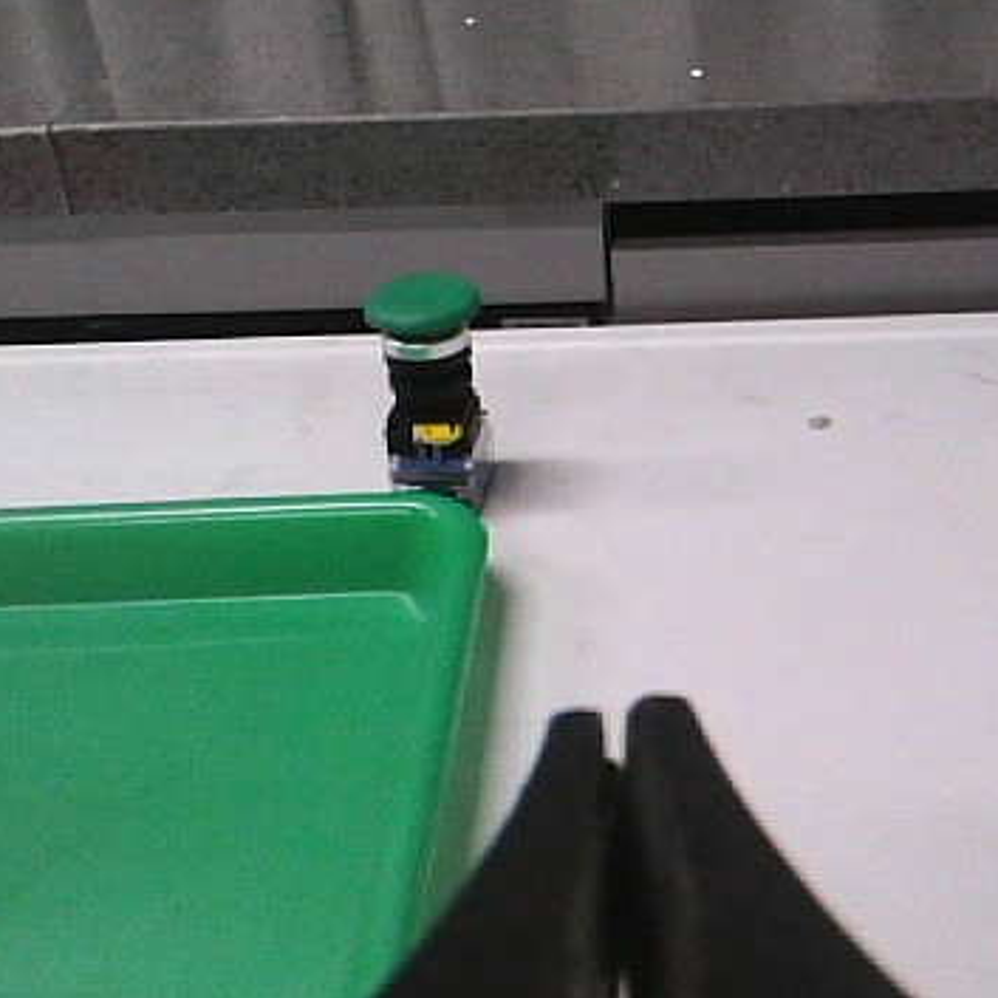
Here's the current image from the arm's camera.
<question>Are my fingertips within 52 cm of the green tray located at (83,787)? Reply YES or NO.</question>
<answer>YES</answer>
<question>Sideways move to line up with the green button, please. Reply in plain English.</question>
<answer>About 6.9 cm to the left, I think.</answer>
<question>How far must I push the gripper forward so the fingertips line up with the green button? Reply in plain English.</question>
<answer>About 33.6 cm, forward only.</answer>
